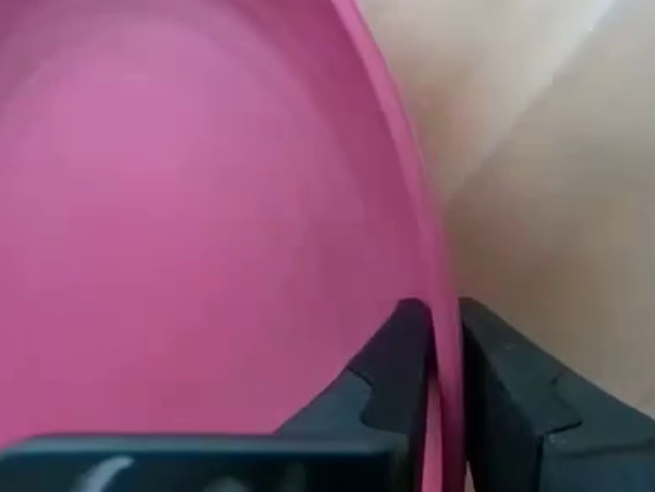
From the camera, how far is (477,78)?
124 mm

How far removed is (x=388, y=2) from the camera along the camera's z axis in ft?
0.44

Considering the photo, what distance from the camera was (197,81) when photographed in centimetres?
14.3

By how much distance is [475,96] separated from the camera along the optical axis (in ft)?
0.41

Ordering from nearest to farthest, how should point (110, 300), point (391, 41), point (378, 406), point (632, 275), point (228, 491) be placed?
point (228, 491) < point (378, 406) < point (632, 275) < point (391, 41) < point (110, 300)

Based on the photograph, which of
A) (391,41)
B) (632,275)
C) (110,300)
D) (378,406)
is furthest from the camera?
(110,300)

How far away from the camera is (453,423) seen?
8.3 cm

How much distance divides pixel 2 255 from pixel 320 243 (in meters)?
0.11

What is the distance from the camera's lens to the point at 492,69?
0.12 m

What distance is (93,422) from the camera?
16.2 centimetres

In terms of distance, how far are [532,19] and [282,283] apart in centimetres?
8.5

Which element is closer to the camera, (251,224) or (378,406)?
(378,406)

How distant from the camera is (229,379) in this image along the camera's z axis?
143mm

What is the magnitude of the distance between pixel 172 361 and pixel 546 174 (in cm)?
10.7

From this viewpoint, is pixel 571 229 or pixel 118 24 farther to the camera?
pixel 118 24

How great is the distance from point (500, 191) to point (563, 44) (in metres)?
0.04

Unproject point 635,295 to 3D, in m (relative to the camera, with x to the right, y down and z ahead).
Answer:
(0.065, 0.011, 0.109)

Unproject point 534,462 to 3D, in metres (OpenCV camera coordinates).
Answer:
(0.024, 0.025, 0.060)

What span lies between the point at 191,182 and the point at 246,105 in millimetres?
26

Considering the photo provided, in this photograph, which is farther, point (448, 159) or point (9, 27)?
point (9, 27)

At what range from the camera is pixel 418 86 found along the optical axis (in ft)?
0.43

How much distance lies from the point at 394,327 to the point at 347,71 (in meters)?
0.06

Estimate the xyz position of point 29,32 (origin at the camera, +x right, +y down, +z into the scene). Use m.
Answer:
(-0.086, -0.062, 0.168)
